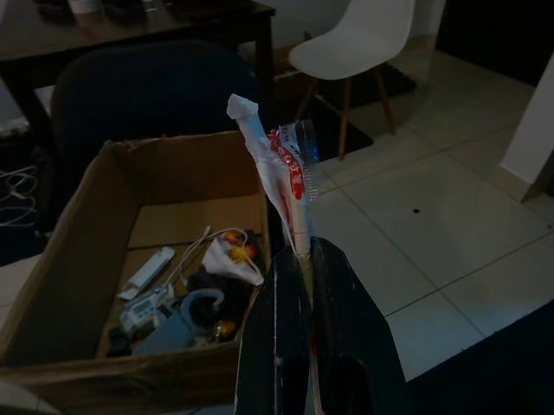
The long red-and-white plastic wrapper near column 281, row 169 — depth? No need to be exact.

It's 0.10 m away.

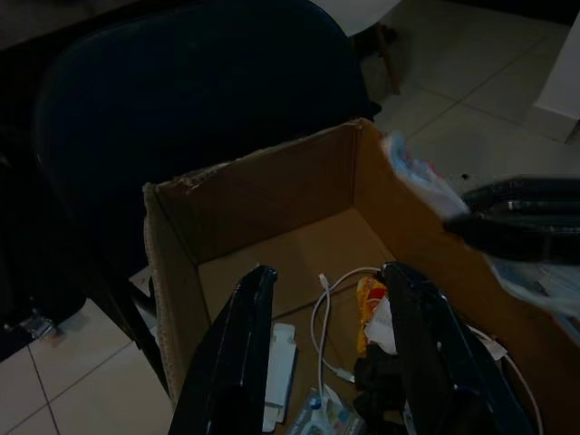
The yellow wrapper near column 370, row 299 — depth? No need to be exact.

It's 0.45 m away.

